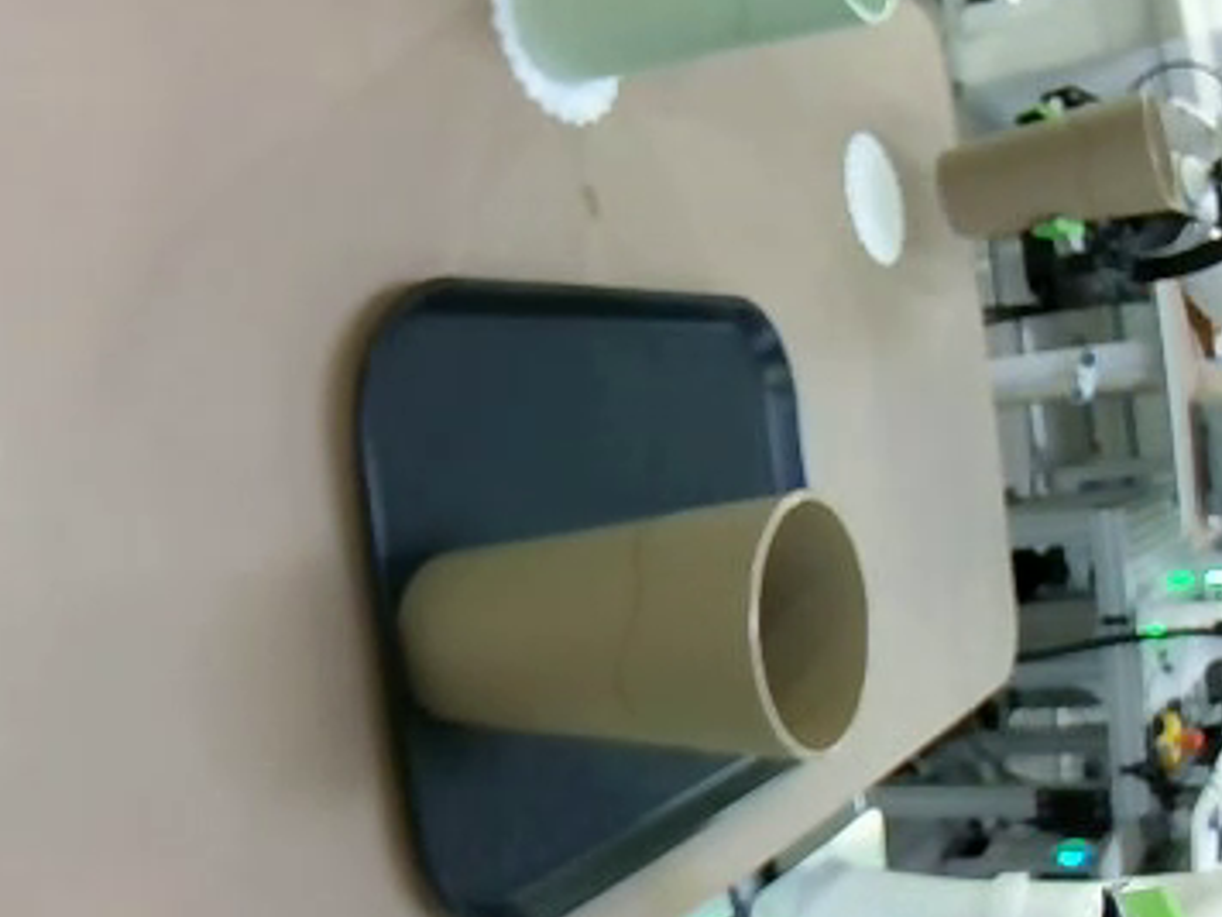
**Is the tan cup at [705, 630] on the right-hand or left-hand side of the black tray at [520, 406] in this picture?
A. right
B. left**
A.

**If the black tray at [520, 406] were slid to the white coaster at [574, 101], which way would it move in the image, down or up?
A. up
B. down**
A.

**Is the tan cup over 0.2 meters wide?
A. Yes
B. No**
B.

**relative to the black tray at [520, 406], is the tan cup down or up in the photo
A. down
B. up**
A.

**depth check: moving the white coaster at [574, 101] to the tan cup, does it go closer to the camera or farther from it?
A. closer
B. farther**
A.

